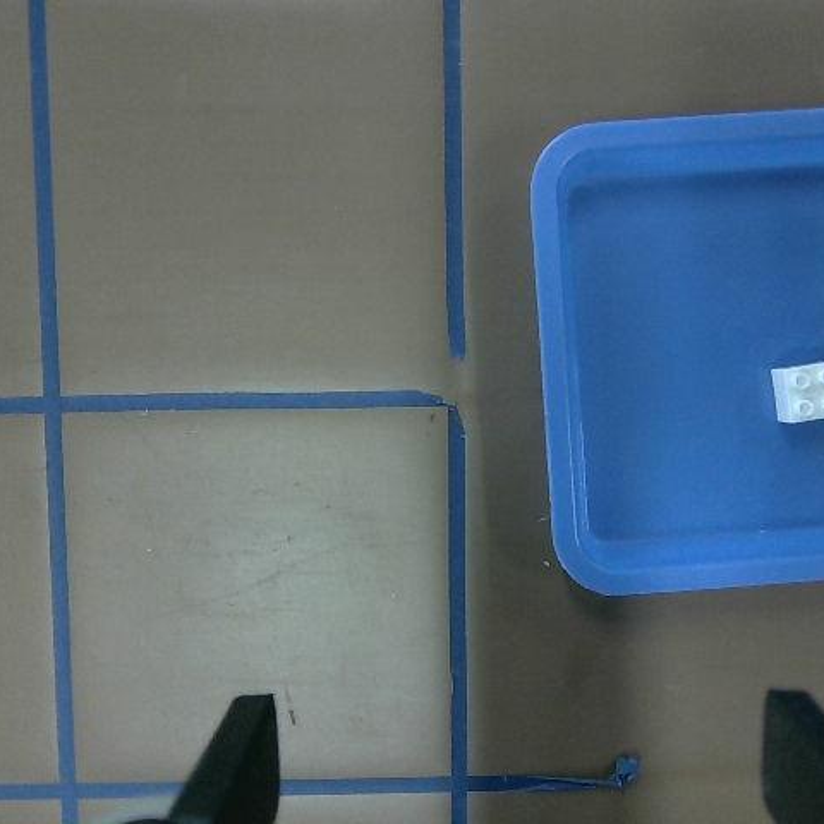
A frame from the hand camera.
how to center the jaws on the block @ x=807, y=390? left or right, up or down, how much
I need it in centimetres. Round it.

right: 18 / up: 4

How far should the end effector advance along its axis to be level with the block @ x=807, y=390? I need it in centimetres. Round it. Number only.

31

